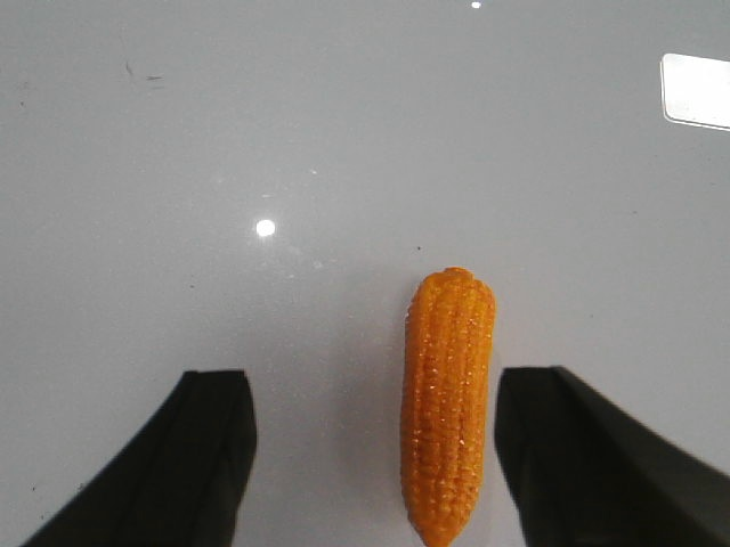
Say whether pixel (440, 56) sits closer to the lens than pixel (310, 388) does.
=> no
i need the depth for pixel (59, 196)
Tell me briefly.
=> The camera is 14.5 inches from pixel (59, 196).
farther from camera: pixel (481, 278) or pixel (280, 72)? Tell me briefly.
=> Probably pixel (280, 72).
Depth reading at pixel (152, 193)? Tell me briefly.
=> The camera is 14.7 inches from pixel (152, 193).
What's the depth of pixel (729, 324) in this frame? Tell me briefly.
=> 13.2 inches from the camera.
Say how far pixel (729, 324) is from pixel (310, 388). Tell me briefly.
=> About 9.8 inches, straight-line.
What's the straight distance from pixel (59, 196) over to pixel (152, 193)? Tell me briefly.
=> The distance is about 2.3 inches.
